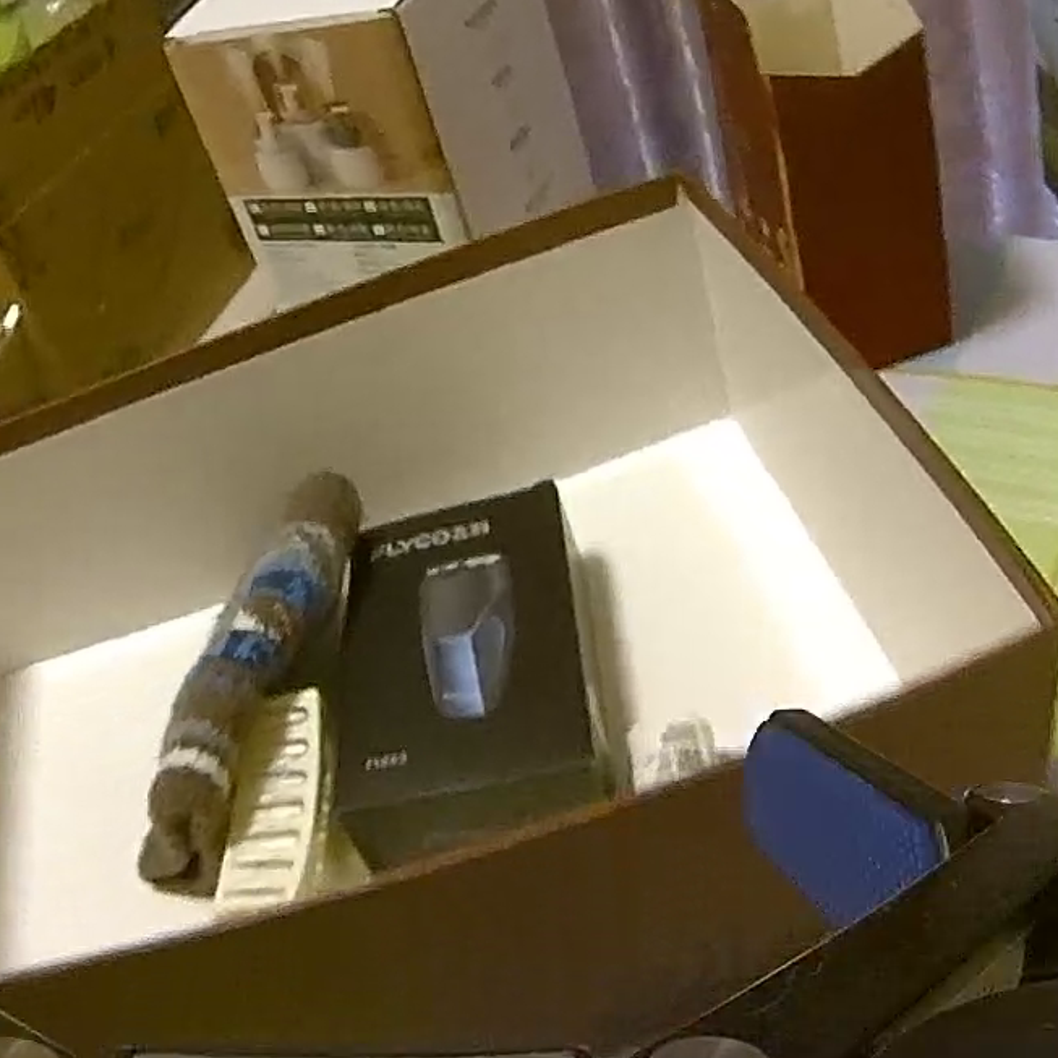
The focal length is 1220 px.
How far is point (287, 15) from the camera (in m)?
0.519
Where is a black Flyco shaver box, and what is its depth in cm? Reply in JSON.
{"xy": [457, 684], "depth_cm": 37.3}
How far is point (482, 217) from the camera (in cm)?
55.1
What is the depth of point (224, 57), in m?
0.543
